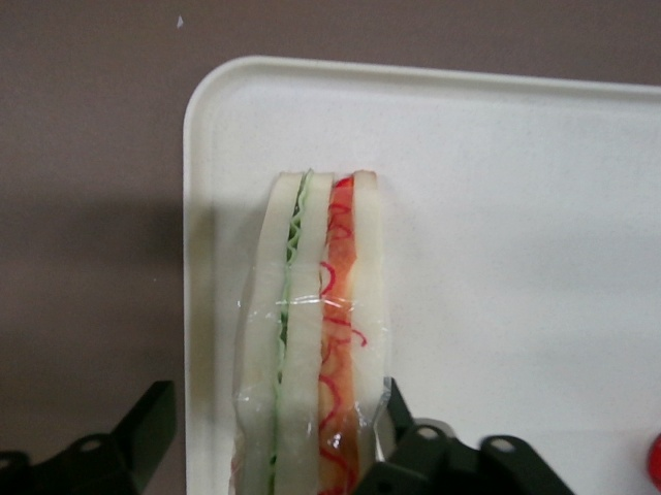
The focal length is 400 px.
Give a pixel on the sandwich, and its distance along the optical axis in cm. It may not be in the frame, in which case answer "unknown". (315, 339), 13.9 cm
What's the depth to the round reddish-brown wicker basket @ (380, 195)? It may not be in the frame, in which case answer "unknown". unknown
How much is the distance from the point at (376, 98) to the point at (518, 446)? About 15.7 cm
